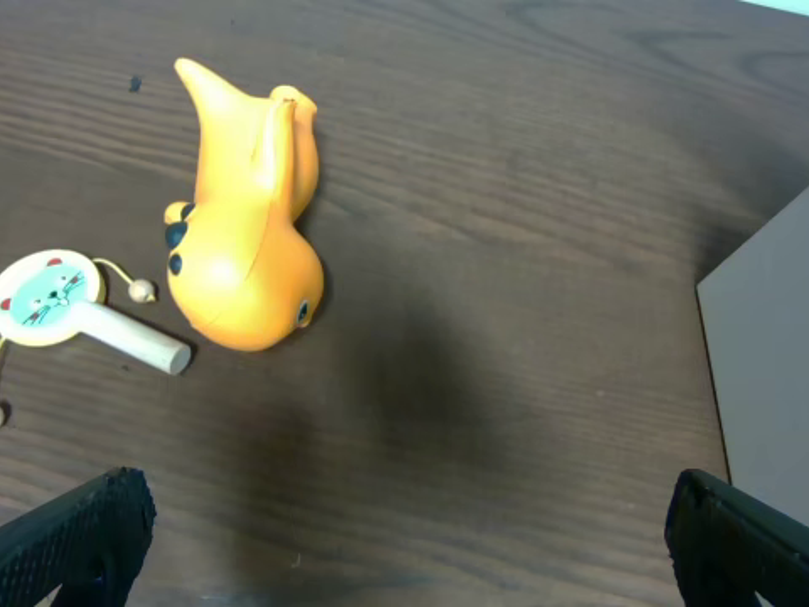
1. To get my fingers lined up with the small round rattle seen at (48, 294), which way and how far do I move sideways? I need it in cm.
16.9 centimetres left
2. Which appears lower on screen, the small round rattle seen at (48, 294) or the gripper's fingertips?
the gripper's fingertips
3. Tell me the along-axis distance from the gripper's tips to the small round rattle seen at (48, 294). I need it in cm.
16.4 centimetres
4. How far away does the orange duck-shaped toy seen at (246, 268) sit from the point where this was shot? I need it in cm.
22.1 centimetres
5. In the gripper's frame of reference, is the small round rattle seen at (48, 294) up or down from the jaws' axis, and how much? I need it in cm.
3.8 centimetres down
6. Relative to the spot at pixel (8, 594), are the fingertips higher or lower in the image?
higher
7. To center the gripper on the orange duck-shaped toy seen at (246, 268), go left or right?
left
